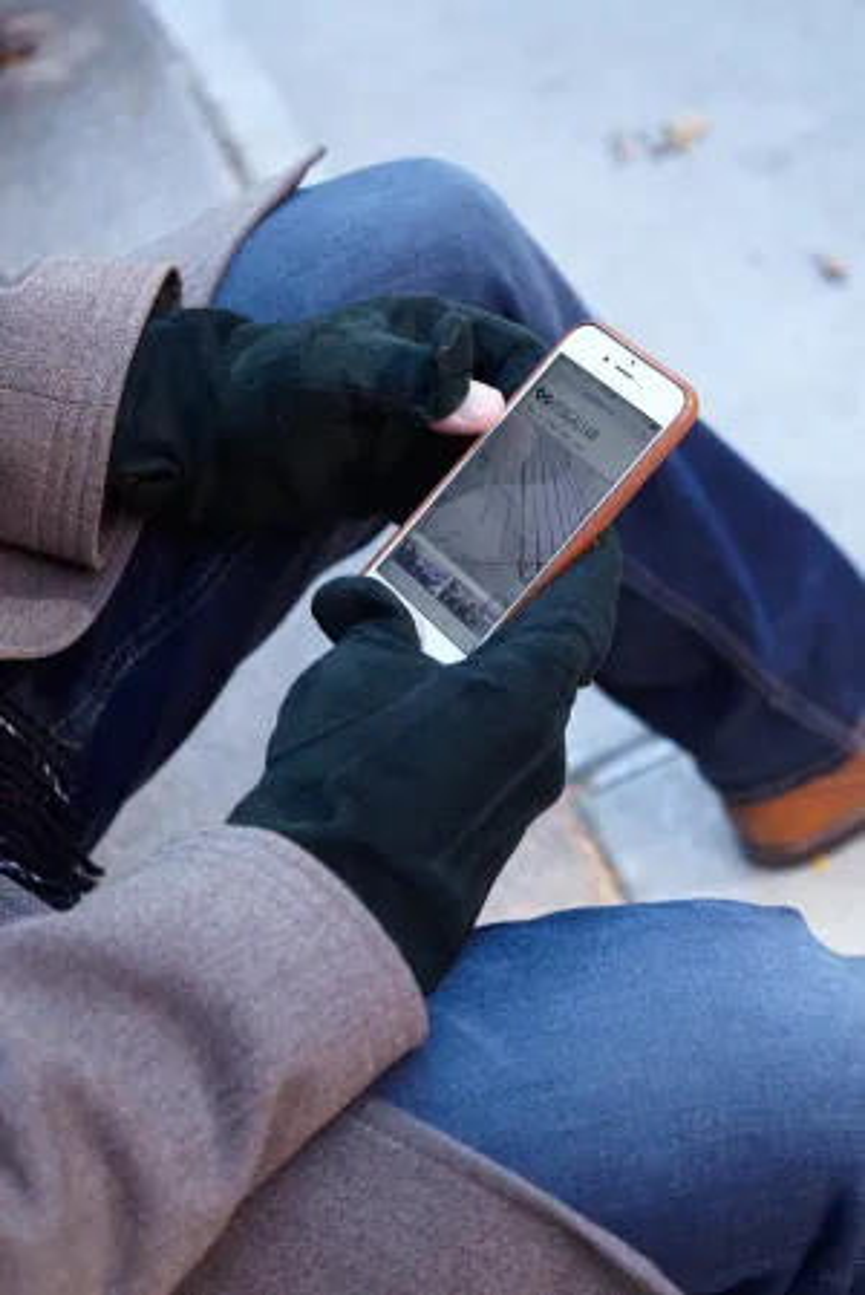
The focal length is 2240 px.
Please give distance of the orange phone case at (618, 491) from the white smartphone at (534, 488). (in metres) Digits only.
0.037

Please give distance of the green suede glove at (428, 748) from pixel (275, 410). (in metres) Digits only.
0.173

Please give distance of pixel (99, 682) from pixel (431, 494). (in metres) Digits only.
0.153

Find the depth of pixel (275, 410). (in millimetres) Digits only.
875

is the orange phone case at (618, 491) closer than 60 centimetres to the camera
No

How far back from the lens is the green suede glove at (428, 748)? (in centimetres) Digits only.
77.5

